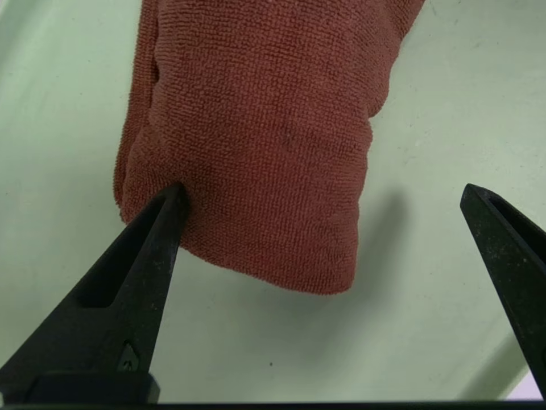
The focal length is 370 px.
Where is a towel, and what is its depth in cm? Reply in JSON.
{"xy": [256, 143], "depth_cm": 10.7}
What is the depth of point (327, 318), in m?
0.167
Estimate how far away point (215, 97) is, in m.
0.106
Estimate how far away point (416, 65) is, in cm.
15.3
